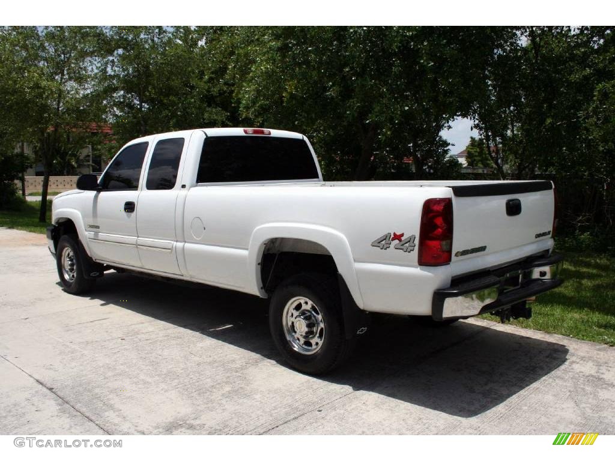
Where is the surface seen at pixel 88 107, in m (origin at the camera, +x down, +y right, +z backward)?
(-3.79, -6.75, -17.91)

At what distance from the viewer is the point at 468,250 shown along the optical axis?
406 centimetres

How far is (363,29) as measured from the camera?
30.8ft

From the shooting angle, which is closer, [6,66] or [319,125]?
[319,125]

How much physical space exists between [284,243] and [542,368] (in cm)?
239

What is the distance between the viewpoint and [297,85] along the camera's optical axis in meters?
10.7

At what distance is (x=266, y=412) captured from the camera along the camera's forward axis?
4.02m

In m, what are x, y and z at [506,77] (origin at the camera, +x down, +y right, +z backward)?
(-2.86, 3.73, -10.87)

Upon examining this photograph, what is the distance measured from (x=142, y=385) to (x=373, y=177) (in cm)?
1207

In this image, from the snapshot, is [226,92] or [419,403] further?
[226,92]

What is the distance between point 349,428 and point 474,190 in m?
1.82

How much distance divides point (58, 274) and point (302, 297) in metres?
4.94

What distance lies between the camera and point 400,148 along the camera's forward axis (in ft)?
47.0

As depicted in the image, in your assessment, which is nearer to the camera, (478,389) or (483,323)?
(478,389)

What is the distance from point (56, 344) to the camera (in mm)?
5508

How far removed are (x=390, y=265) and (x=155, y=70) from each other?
1290 centimetres

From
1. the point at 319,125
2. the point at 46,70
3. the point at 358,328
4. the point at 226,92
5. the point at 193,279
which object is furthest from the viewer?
the point at 226,92

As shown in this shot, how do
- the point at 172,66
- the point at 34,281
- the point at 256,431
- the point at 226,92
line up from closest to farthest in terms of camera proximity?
the point at 256,431
the point at 34,281
the point at 172,66
the point at 226,92

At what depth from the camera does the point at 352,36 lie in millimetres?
9398

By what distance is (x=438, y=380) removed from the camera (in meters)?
4.61

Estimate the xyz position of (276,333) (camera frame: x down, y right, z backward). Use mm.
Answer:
(863, -259, -4863)

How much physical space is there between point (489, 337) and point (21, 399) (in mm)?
4167

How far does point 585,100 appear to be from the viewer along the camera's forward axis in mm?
11312
